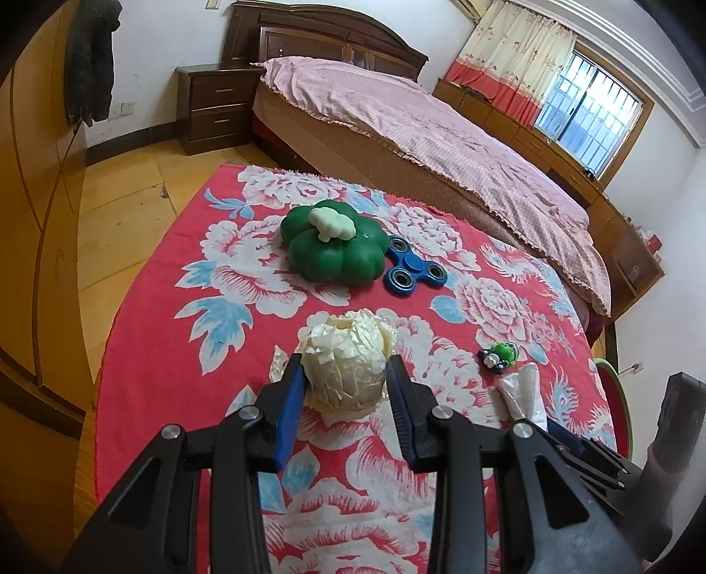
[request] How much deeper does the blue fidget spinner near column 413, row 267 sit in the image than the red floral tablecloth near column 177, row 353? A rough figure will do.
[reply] About 102 mm.
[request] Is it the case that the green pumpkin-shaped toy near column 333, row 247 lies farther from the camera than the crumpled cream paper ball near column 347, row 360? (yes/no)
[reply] Yes
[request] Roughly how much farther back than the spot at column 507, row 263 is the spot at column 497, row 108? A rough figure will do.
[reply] My estimate is 1868 mm.
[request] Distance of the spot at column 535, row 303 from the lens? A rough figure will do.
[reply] Around 305 mm.
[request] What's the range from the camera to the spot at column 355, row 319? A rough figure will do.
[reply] Depth: 128 mm.
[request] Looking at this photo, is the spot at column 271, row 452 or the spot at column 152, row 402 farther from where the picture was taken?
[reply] The spot at column 152, row 402 is deeper.
